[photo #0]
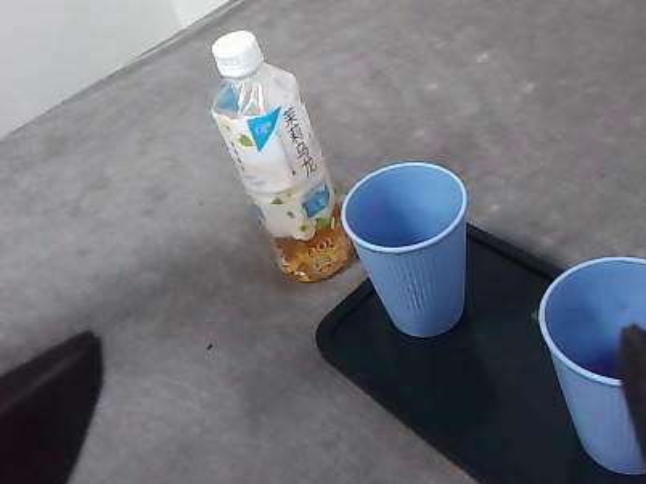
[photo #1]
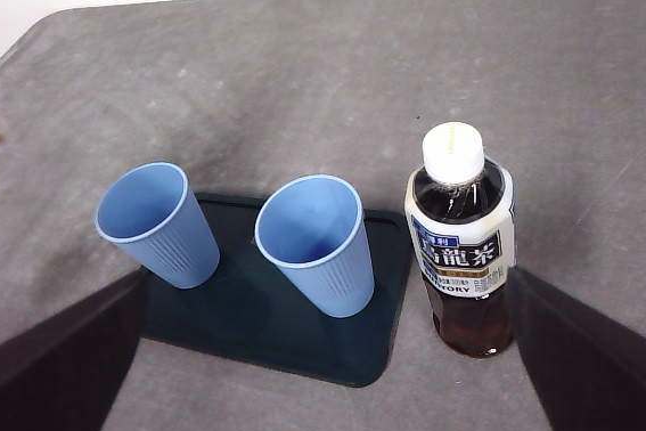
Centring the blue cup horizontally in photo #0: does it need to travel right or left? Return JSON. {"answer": "left"}
